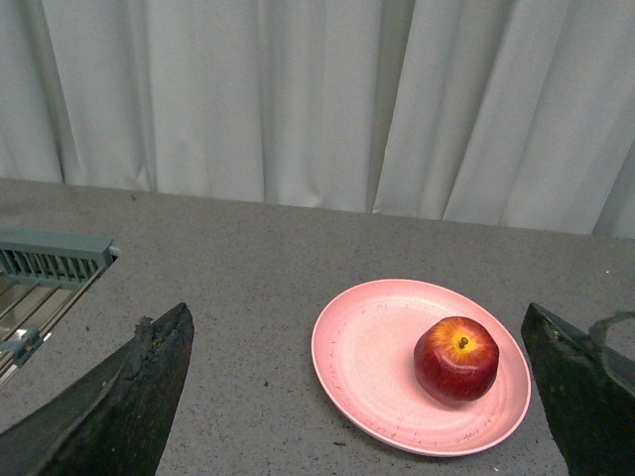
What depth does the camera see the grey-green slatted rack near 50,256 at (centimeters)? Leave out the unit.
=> 61.5
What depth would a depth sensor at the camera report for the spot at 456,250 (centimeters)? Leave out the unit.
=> 64.6
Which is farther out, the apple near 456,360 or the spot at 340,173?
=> spot at 340,173
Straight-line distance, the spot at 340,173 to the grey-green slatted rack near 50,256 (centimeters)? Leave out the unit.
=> 48.9
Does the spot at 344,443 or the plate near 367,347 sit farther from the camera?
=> plate near 367,347
